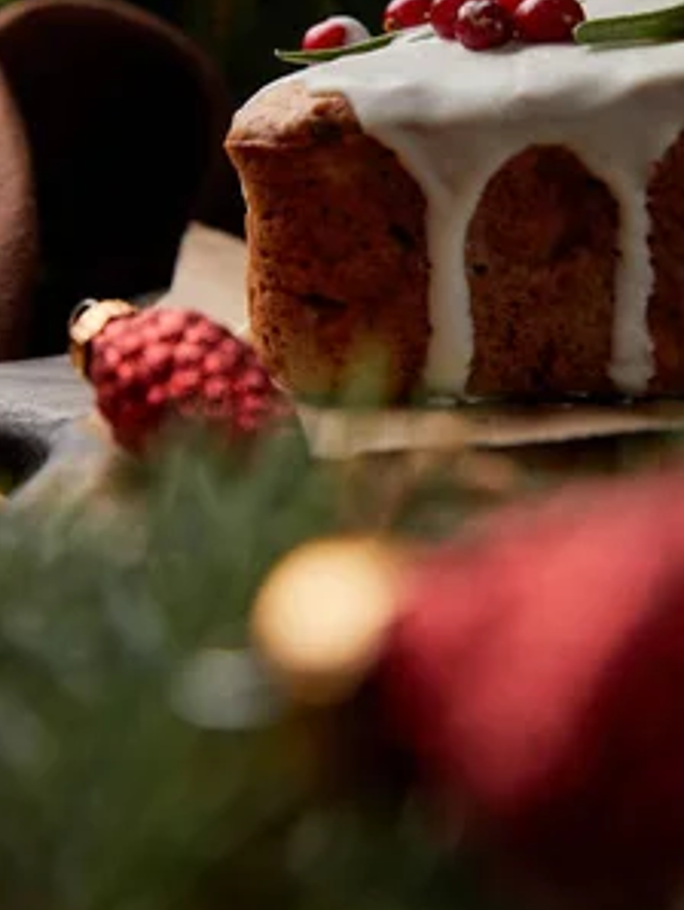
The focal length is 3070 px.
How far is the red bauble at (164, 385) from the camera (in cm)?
61.7
